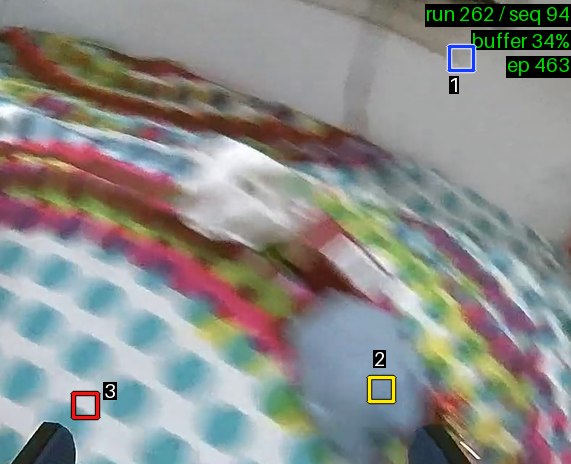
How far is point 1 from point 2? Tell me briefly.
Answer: Straight-line distance, point 1 to point 2: 283 millimetres.
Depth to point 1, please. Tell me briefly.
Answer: The depth at point 1 is 341 millimetres.
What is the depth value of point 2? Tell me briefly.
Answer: Along the camera's viewing axis, point 2 is 215 millimetres out.
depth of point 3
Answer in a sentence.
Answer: Relative to the camera, point 3 sits at a depth of 197 millimetres.
